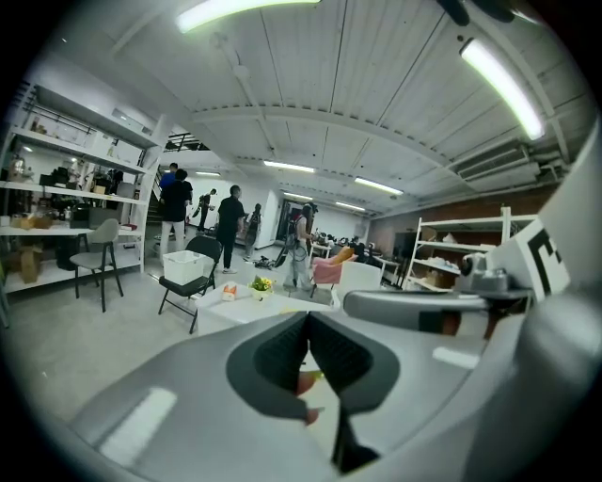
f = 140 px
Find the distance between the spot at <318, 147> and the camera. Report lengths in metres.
2.72 meters.
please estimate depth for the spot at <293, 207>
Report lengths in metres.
5.72 meters.
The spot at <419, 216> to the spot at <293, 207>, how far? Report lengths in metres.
4.51 meters.
